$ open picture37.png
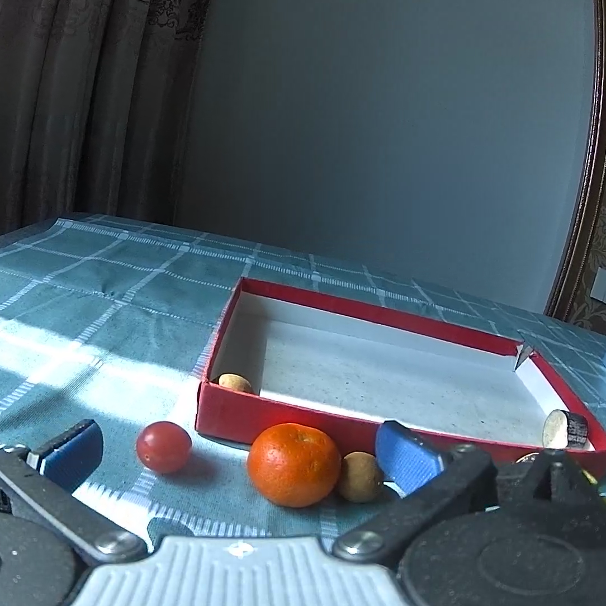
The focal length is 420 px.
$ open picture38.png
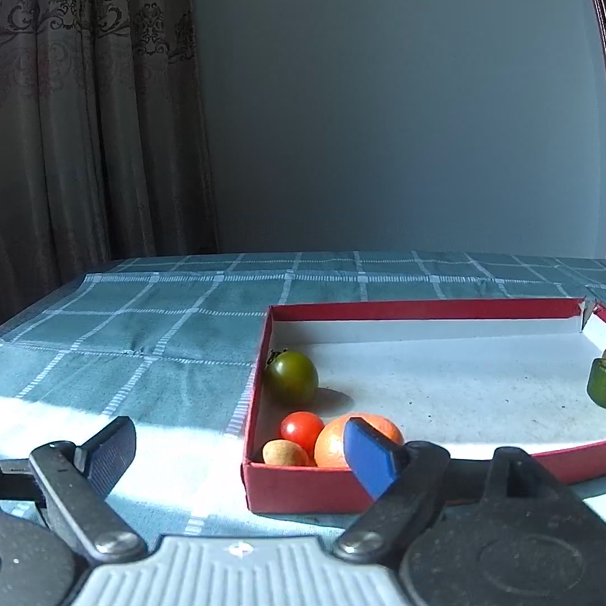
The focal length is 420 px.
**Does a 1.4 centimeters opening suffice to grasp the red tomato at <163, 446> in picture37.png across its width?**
no

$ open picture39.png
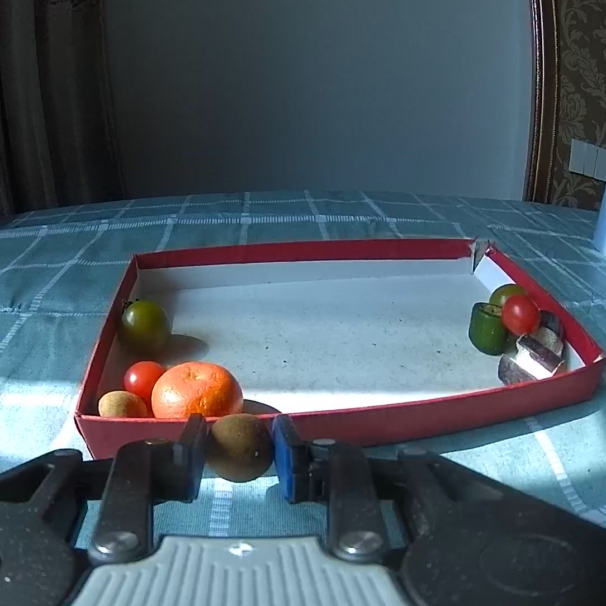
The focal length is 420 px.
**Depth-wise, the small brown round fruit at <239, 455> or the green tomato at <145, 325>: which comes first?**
the small brown round fruit

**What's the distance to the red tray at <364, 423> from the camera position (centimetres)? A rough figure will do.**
about 18 centimeters

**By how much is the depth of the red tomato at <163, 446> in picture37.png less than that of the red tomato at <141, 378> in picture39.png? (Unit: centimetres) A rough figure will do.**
3 centimeters

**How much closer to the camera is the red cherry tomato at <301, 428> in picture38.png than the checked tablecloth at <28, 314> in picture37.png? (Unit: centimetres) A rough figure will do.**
10 centimeters

